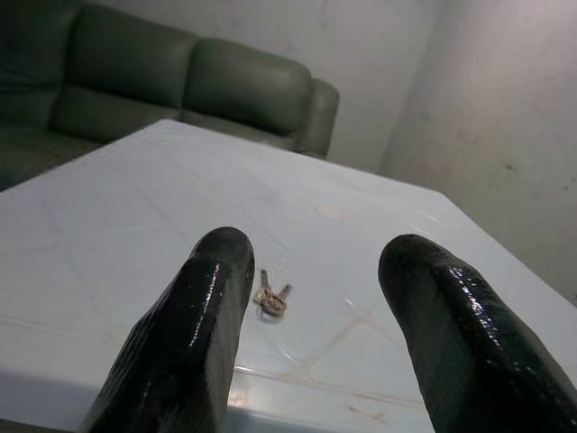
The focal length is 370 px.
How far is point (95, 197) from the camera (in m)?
0.429
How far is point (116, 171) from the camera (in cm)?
52.1
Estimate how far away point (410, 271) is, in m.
0.088
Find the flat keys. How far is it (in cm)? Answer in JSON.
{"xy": [271, 299], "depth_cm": 33.6}
